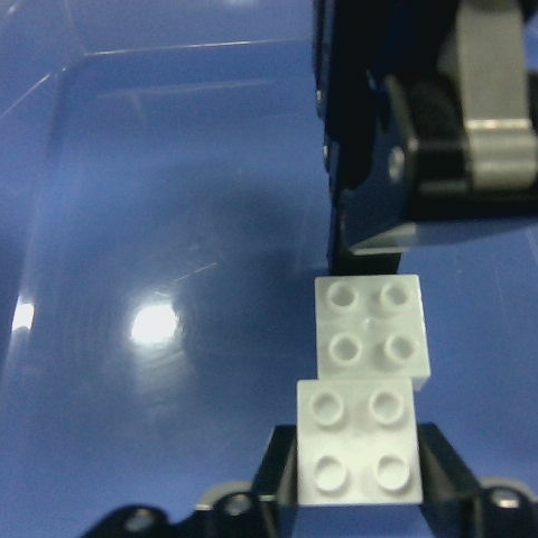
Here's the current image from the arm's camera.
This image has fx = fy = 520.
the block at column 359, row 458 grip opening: 3.1 cm.
